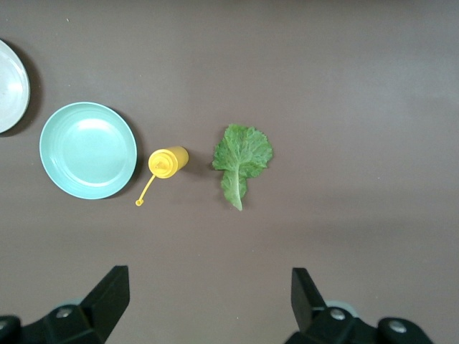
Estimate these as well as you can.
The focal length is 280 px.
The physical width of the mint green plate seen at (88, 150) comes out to 0.197 meters.
